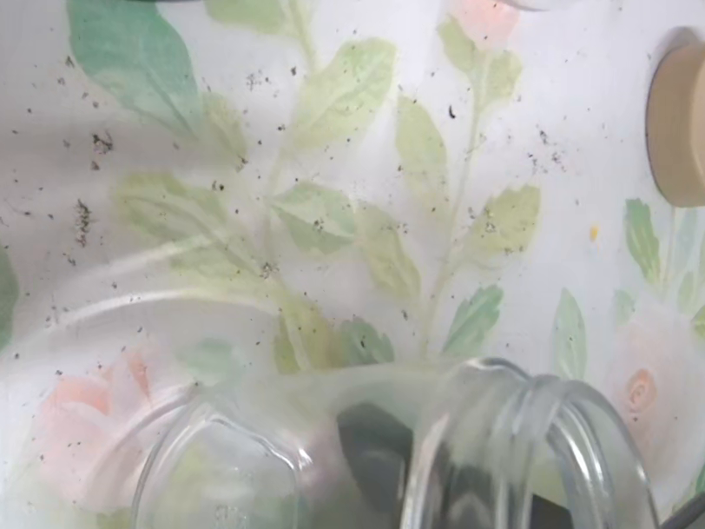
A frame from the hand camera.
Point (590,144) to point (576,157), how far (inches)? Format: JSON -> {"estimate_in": 0.5}
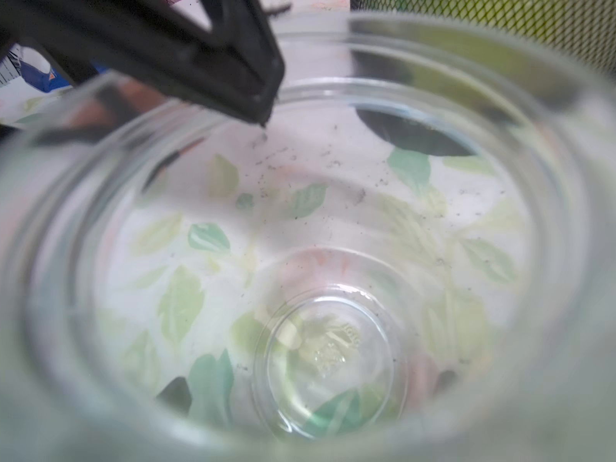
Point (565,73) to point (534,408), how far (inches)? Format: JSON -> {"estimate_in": 7.1}
